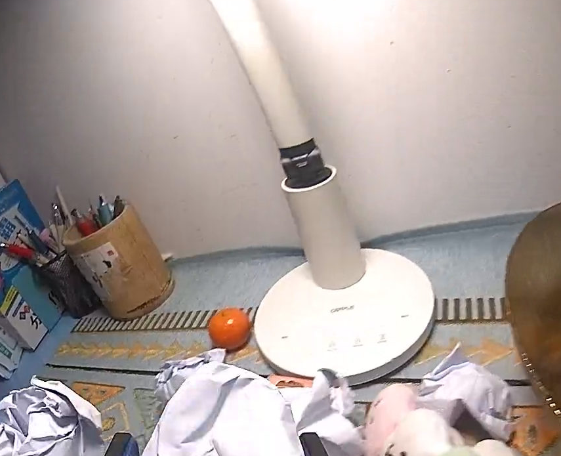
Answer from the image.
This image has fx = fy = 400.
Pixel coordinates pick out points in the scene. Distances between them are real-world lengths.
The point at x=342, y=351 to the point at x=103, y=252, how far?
27.8 cm.
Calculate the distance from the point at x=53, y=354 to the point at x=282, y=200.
35.5 cm.
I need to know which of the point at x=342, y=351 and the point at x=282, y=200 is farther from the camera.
The point at x=282, y=200.
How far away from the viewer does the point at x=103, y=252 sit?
41.6 cm.
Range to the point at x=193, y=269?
50.6 cm.
